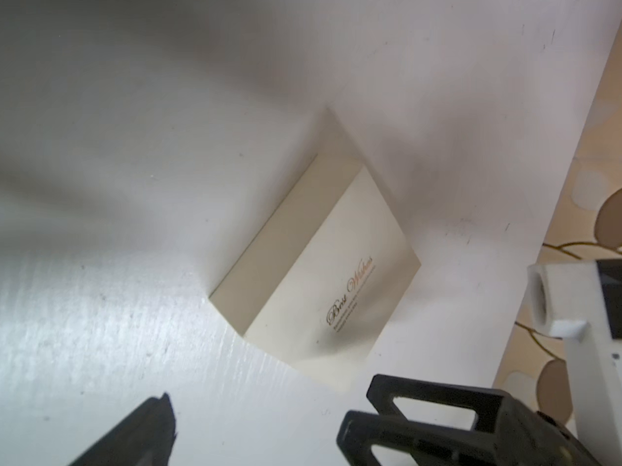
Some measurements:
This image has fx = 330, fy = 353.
Quick check: fingertips to the cream box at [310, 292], along the approach axis, how far in metres? No need to be exact. Digits only.
Answer:
0.07
How far apart sideways are the gripper tips and the cream box, and in what direction in metres? No need to be exact. Digits only. Positive means right.
Answer:
-0.01
